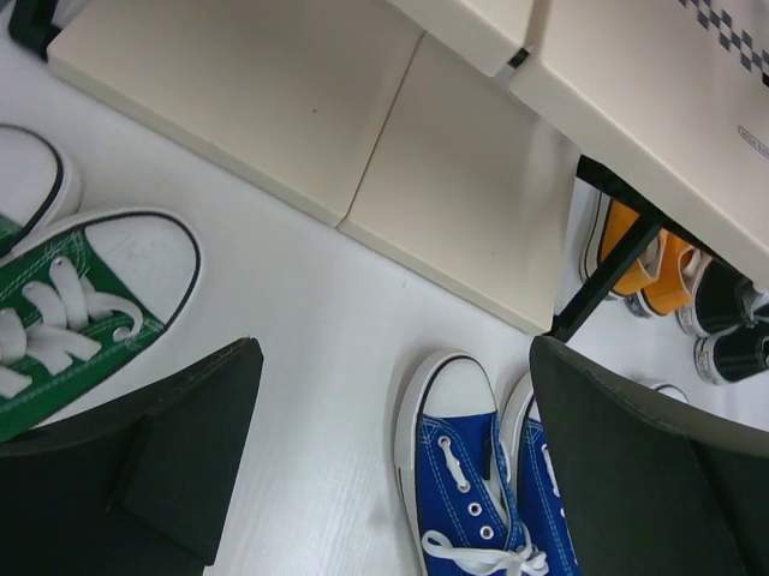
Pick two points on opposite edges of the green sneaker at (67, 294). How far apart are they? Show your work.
Actual size ≈ 9.0 cm
Edge pixels: (31, 237), (117, 371)
Size in the image = √((117 − 31)² + (371 − 237)²) = 159 px
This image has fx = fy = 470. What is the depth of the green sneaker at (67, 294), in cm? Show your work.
Distance = focal length × actual size ÷ size in the image = 470 × 9.0 ÷ 159 = 26.6 cm
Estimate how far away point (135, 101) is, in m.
0.328
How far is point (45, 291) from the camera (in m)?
0.243
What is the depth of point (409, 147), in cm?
42.8
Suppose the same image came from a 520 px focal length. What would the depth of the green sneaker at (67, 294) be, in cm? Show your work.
Distance = focal length × actual size ÷ size in the image = 520 × 9.0 ÷ 159 = 29.4 cm
